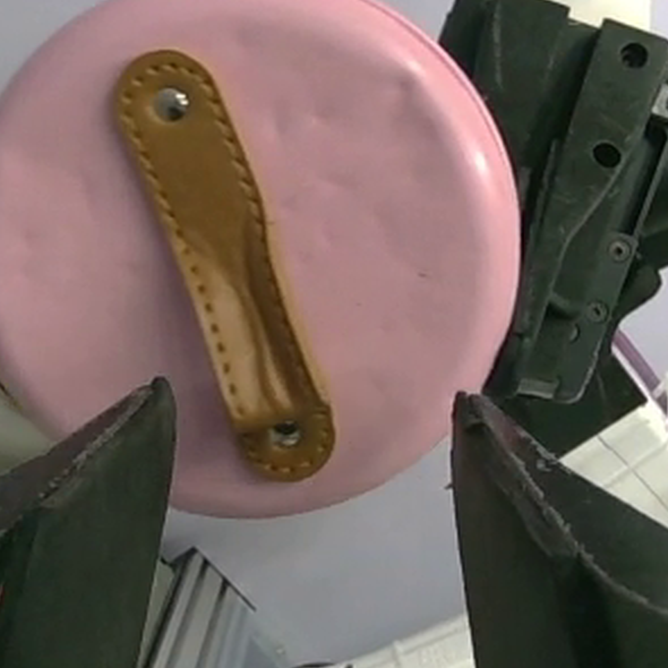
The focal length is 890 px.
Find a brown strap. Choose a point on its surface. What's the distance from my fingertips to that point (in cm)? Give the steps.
Where the fingertips would meet: pixel (310, 407), depth ≈ 14.9 cm
Brown strap: pixel (175, 116), depth ≈ 15.4 cm
Forward = object depth - fingertip depth = 15.4 - 14.9 = 0.5 cm
Right of the fingertips ≈ -2.4 cm
Down from the fingertips ≈ -5.0 cm
Straight-line distance = √(forward² + right² + down²) = √(0.5² + (-2.4)² + (-5.0)²) = 5.6 cm
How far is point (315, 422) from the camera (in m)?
0.16
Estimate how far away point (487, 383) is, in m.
0.19
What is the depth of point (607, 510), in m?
0.09
